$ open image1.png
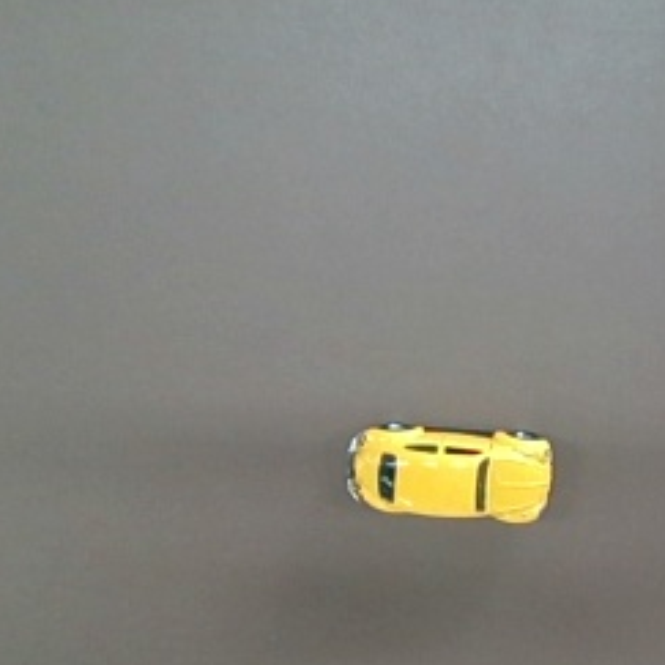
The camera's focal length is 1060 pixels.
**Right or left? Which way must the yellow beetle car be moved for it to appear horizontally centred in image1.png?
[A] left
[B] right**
A

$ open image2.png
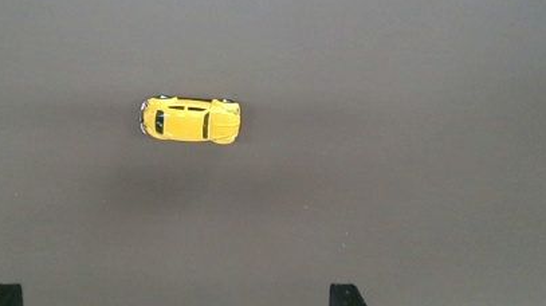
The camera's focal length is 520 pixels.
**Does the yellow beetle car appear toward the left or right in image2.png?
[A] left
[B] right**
A

